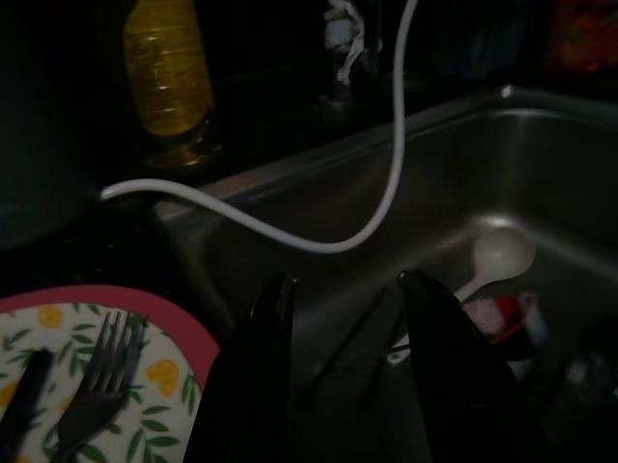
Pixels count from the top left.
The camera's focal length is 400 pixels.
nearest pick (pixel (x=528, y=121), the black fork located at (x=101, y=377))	the black fork located at (x=101, y=377)
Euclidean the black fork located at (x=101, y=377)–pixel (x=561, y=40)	620 millimeters
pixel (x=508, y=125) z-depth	525 millimeters
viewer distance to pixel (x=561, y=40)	499 millimeters
